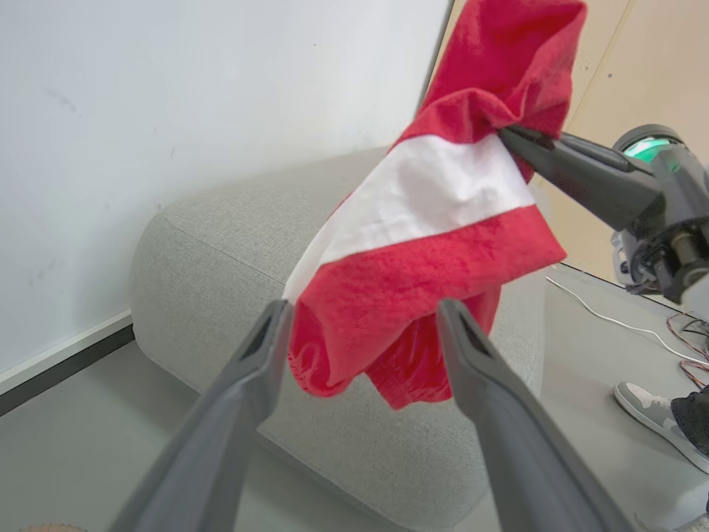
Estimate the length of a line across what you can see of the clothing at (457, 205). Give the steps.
Real size ≈ 8.3 cm
Opposite edges: (385, 158), (549, 265)
Size in the image = √((549 - 385)² + (265 - 158)²) = 196 px
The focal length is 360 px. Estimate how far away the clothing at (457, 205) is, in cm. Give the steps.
Depth = focal length · real size / size in the image = 360 · 8.3 / 196 = 15.2 cm
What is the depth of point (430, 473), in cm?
38.2
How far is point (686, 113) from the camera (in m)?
1.185
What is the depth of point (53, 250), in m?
0.495
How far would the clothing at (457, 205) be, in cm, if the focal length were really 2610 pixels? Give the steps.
Depth = focal length · real size / size in the image = 2610 · 8.3 / 196 = 110.5 cm
